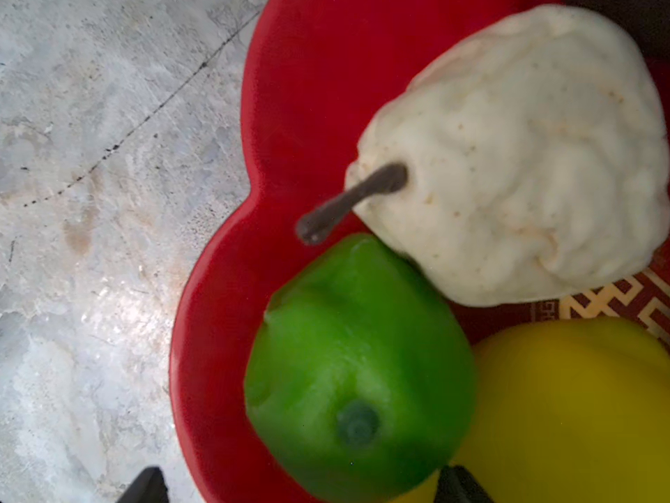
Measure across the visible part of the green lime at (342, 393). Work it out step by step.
Actual size ~ 4.3 cm
Edge pixels: (271, 453), (448, 306)
Size in the image = sqrt((448 - 271)**2 + (453 - 306)**2) = 230 px
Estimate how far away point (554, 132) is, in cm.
8.3
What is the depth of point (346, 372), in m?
0.079
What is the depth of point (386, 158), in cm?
7.9
